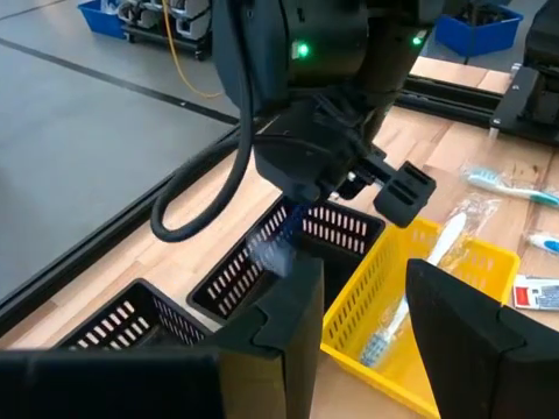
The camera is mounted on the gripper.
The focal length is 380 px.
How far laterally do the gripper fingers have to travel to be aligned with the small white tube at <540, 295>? Around 18.1 centimeters to the right.
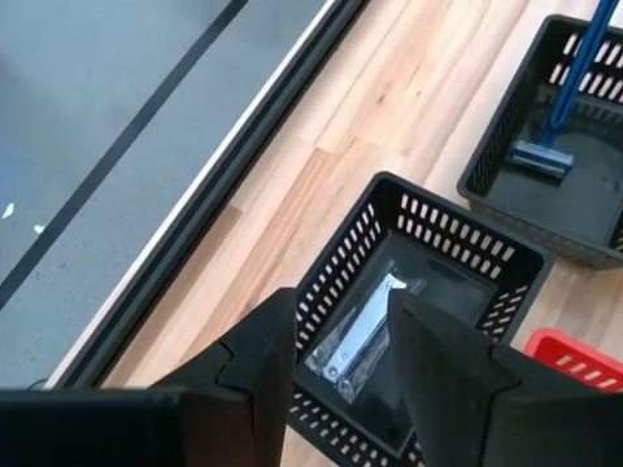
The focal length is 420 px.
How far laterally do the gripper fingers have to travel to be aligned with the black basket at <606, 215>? Around 19.2 centimeters to the right.
